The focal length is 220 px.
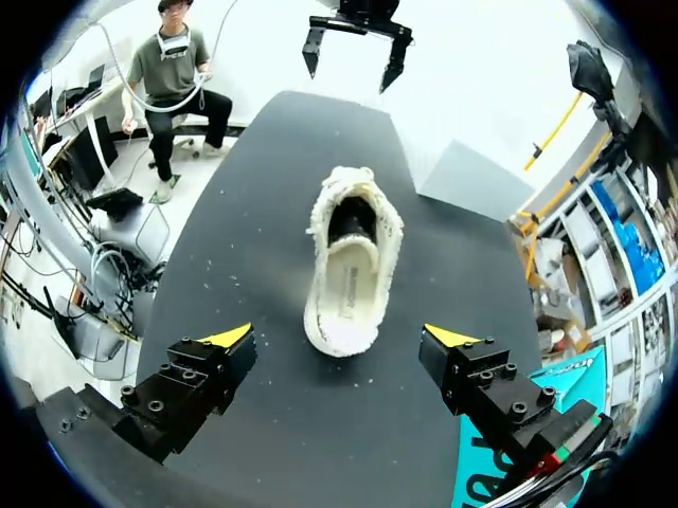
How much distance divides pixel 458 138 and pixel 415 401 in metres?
0.398

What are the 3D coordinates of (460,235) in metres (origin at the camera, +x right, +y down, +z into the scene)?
(0.236, -0.030, 0.391)

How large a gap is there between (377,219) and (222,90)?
1.800 meters

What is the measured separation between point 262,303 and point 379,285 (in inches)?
5.21

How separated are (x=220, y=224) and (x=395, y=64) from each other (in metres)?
0.315

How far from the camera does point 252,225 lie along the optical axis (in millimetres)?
290

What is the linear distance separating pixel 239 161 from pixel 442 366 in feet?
1.342

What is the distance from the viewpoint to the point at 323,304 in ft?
0.739

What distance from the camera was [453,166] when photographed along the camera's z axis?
35.2 centimetres

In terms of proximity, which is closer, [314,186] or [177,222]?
[314,186]

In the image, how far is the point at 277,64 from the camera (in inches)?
43.07

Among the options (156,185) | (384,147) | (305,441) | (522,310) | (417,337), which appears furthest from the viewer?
(156,185)

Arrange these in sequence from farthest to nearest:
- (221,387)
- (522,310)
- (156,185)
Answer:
1. (156,185)
2. (522,310)
3. (221,387)

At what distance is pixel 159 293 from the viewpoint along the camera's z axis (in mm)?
206

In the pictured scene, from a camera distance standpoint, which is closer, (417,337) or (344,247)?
(344,247)

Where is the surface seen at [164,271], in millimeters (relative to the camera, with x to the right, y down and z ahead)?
(-223, 27, 222)

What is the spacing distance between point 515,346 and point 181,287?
53.5cm

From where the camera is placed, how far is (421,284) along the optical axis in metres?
0.307

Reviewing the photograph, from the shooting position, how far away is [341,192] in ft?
0.795

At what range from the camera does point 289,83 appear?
124.2 cm

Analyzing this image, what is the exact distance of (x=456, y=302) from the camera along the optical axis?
30.6 centimetres

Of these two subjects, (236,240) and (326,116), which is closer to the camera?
(236,240)

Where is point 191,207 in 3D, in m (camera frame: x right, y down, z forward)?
(-0.868, -0.251, 1.091)
